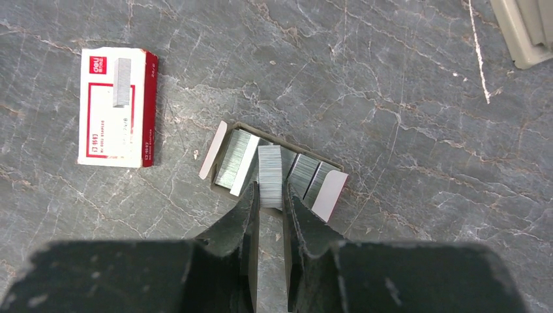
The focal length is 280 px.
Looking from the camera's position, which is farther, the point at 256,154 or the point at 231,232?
the point at 256,154

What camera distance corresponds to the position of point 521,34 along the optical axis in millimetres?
167

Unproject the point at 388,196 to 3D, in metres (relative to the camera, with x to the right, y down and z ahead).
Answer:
(0.072, 0.025, 0.178)

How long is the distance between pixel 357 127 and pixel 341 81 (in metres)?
0.030

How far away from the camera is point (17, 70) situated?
17.4 cm

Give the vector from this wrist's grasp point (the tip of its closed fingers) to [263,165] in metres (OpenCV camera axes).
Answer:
(-0.004, -0.013, 0.001)

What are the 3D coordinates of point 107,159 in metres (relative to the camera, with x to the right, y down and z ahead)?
(-0.096, 0.001, 0.161)

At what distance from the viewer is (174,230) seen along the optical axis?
0.178 metres

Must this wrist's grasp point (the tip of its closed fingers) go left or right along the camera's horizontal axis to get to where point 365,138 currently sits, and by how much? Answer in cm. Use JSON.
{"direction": "right", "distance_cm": 5.8}

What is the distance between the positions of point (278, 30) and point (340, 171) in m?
0.095

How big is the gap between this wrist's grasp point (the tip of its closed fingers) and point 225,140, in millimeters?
41

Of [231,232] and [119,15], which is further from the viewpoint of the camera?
[119,15]

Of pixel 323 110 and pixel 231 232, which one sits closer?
pixel 231 232

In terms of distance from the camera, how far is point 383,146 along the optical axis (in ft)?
0.580

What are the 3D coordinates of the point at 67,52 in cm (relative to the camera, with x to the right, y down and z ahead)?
(-12.9, -6.5, 17.4)

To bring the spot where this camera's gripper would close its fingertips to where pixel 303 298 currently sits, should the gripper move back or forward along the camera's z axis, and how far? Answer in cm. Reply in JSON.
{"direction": "back", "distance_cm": 9.0}

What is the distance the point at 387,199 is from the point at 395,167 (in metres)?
0.021

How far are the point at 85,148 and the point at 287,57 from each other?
0.428 ft

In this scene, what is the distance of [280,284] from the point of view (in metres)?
0.179

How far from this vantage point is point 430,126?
0.177 m

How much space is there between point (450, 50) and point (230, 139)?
14.8 cm

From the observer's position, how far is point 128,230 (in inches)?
7.00

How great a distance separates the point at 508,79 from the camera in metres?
0.176

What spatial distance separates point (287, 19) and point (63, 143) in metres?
0.160

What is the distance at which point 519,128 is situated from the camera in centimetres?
17.7
